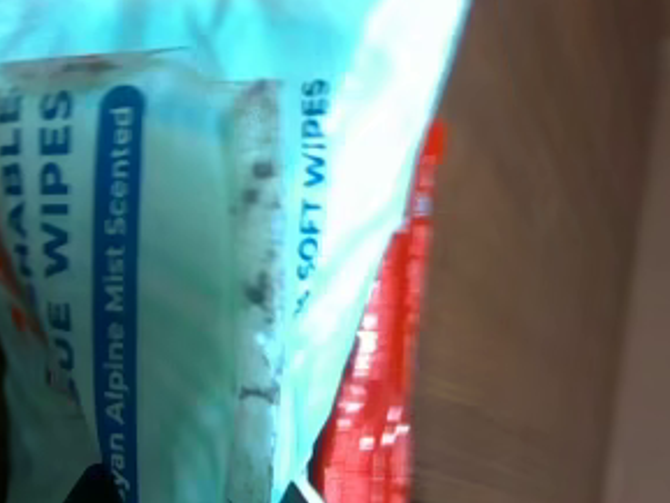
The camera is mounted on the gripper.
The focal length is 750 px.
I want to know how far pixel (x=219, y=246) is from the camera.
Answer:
7.6 cm
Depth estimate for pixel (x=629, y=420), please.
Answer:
68.6 cm
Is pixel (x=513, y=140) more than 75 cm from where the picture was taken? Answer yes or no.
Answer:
no
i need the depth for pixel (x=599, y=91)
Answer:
50.6 cm
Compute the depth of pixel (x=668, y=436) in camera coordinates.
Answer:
67.5 cm
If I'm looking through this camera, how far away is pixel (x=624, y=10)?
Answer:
55.3 cm
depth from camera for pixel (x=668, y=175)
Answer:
73.2 cm
